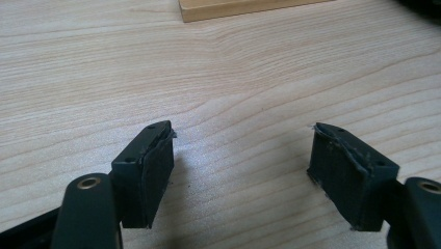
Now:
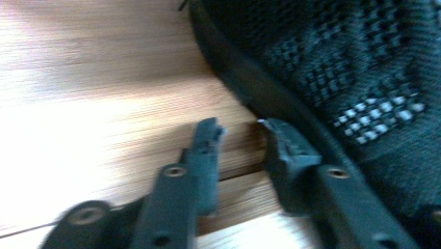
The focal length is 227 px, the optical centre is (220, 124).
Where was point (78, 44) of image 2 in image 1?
out of view
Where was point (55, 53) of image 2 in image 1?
out of view
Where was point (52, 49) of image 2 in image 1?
out of view
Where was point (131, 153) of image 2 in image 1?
out of view
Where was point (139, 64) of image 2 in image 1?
out of view
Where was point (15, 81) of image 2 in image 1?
out of view
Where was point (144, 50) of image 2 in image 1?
out of view
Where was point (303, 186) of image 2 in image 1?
on the gripper
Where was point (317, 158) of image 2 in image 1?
on the gripper
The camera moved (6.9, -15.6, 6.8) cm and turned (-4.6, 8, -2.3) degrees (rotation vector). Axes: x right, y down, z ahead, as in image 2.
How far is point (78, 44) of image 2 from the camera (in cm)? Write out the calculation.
Same point in image 1: out of view, so can't triangulate
Depth by eye: about 13.5 cm
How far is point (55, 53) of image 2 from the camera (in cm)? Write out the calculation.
Same point in image 1: out of view, so can't triangulate
Depth by eye: about 13.0 cm
